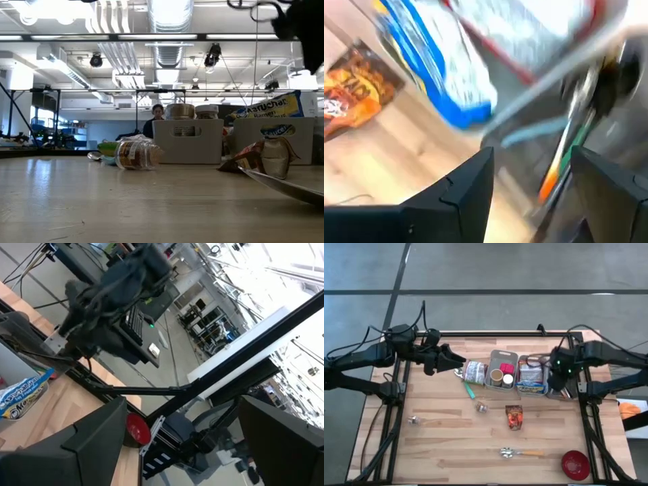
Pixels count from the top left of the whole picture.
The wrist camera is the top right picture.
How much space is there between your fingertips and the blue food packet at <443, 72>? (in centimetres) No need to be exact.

10 cm

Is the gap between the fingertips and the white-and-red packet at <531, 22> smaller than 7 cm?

no

